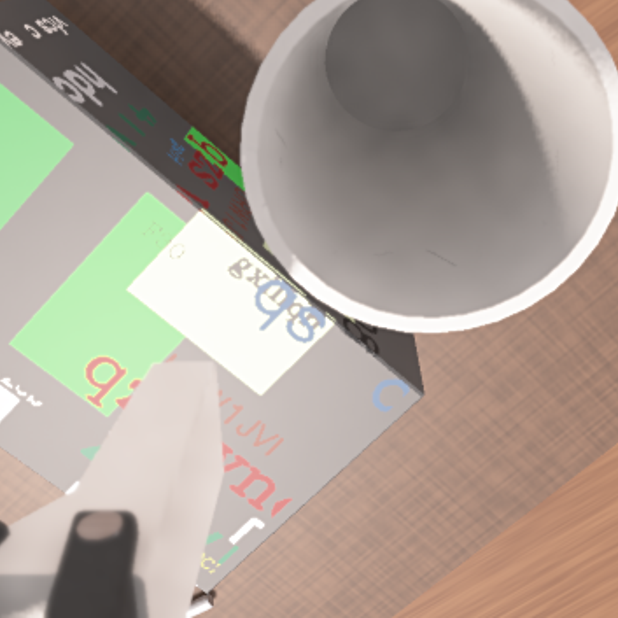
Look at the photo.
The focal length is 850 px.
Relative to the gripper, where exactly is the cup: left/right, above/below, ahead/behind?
The fingertips need to go 1.0cm to the right, 1.4cm up and 12.2cm forward.
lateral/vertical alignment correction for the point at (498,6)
Adjust 1.8cm to the right and 5.7cm up.
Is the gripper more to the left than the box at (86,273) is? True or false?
false
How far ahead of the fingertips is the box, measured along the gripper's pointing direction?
9.1cm or so.
